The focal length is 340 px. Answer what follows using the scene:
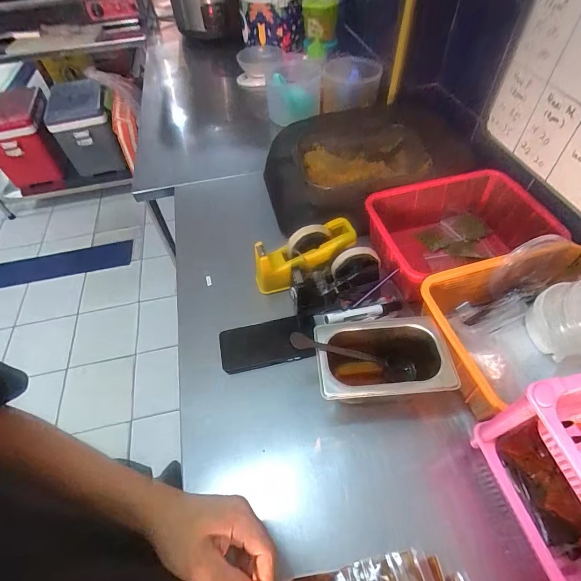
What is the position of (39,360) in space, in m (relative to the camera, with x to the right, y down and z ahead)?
(-1.154, 0.323, 1.579)

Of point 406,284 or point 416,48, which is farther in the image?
point 416,48

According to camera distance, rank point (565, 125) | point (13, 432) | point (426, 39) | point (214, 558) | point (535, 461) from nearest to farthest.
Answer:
point (214, 558) → point (13, 432) → point (535, 461) → point (565, 125) → point (426, 39)

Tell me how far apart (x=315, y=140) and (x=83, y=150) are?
6.179ft

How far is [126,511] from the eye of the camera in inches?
12.48

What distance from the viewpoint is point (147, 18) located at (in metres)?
1.647

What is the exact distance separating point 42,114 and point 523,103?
2518 millimetres

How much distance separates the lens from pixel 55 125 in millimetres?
2012

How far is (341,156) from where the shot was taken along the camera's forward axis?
0.866 meters

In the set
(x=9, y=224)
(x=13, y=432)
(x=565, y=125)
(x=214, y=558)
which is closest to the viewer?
(x=214, y=558)

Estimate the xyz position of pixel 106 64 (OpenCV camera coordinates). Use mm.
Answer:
(-1051, -1294, 1968)

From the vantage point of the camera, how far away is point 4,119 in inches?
79.50

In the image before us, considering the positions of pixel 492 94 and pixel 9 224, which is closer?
pixel 492 94

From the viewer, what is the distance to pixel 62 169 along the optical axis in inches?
86.77

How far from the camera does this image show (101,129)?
6.626 ft

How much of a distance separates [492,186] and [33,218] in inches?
102.13

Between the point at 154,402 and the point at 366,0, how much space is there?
1.804 metres

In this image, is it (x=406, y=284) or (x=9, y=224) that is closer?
(x=406, y=284)

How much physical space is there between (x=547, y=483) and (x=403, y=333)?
0.249m

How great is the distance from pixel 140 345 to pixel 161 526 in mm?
1413

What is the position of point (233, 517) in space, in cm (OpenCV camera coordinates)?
(-5.3, 21.1, 32.0)

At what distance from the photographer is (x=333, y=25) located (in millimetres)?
1373

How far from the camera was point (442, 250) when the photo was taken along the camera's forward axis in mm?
680
